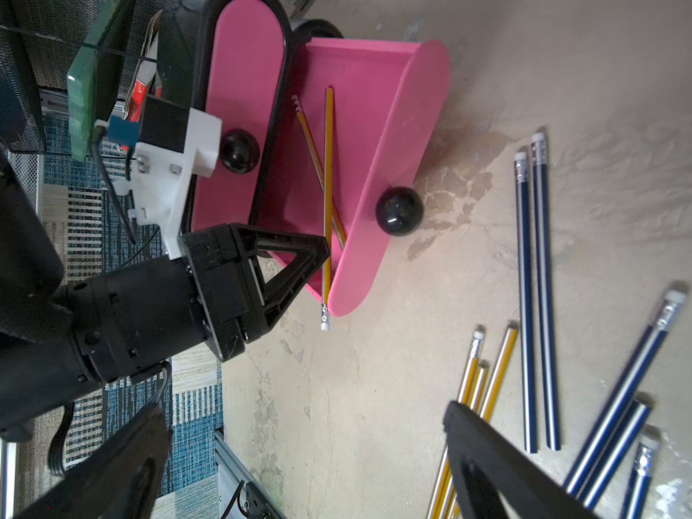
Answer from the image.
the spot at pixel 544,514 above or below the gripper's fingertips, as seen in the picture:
below
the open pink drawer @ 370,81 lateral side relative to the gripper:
right
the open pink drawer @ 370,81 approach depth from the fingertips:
0.197 m
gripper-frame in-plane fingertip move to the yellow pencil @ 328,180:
right: 0.019 m; up: 0.029 m
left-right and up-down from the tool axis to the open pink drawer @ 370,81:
right: 0.049 m; up: 0.100 m
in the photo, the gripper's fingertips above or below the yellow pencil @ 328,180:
below
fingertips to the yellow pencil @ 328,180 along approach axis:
0.196 m
